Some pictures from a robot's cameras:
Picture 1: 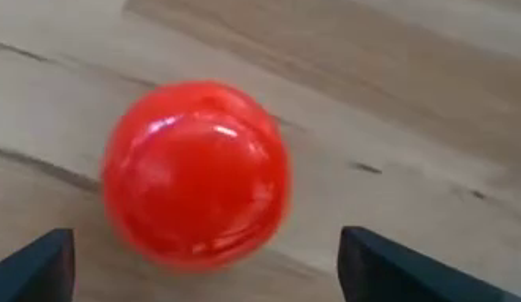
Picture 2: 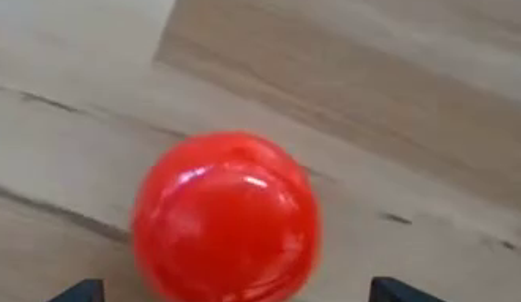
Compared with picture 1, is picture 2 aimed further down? No.
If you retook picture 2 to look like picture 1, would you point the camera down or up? Down.
